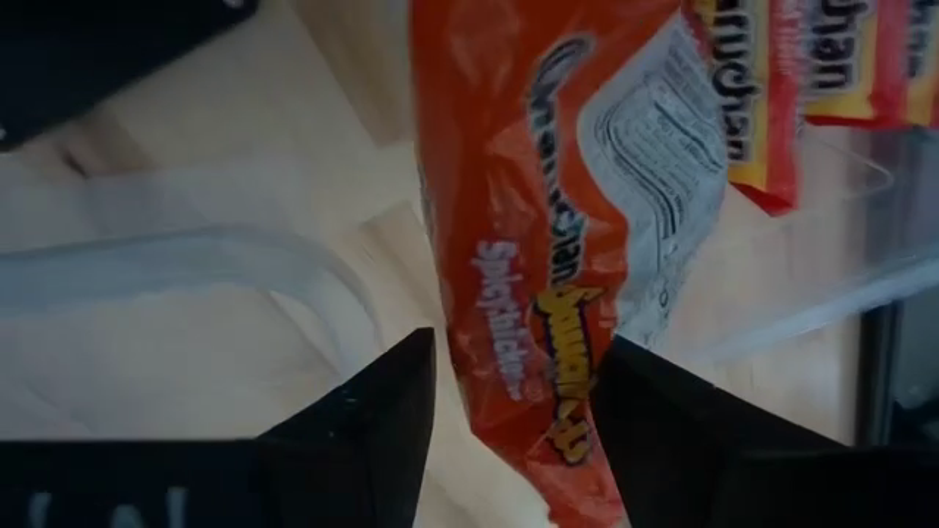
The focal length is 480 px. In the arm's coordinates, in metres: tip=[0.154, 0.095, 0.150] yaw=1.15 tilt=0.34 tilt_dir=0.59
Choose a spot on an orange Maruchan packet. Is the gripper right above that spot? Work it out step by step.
Orange Maruchan packet: at (856, 27)
Going straight down, the gripper lands at: (398, 148)
Offset right in the picture ≈ 0.151 m
Offset up in the picture ≈ 0.062 m
Picture right, in the arm's axes = (cos(yaw), sin(yaw)) = (cos(1.15), sin(1.15)) = (0.408, 0.913)
Picture up, in the arm's axes = (-sin(yaw), cos(yaw)) = (-0.913, 0.408)
Move = offset right × picture right + offset up × picture up = 0.151 × (0.408, 0.913) + 0.062 × (-0.913, 0.408) = (0.005, 0.163) m
Goal = tip + move = (0.154, 0.095) + (0.005, 0.163) = (0.159, 0.258) m
Length of the move = √(0.005² + 0.163²) = 0.163 m
Lined up (within 0.02 m)? 0.163 ≥ 0.02, so no
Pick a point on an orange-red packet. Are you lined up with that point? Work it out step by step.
Orange-red packet: at (754, 27)
Going straight down, the gripper lands at: (398, 148)
Offset right in the picture ≈ 0.108 m
Offset up in the picture ≈ 0.063 m
Picture right, in the arm's axes = (cos(yaw), sin(yaw)) = (cos(1.15), sin(1.15)) = (0.408, 0.913)
Picture up, in the arm's axes = (-sin(yaw), cos(yaw)) = (-0.913, 0.408)
Move = offset right × picture right + offset up × picture up = 0.108 × (0.408, 0.913) + 0.063 × (-0.913, 0.408) = (-0.013, 0.124) m
Goal = tip + move = (0.154, 0.095) + (-0.013, 0.124) = (0.141, 0.219) m
Length of the move = √((-0.013)² + 0.124²) = 0.125 m
Lined up (within 0.02 m)? 0.125 ≥ 0.02, so no
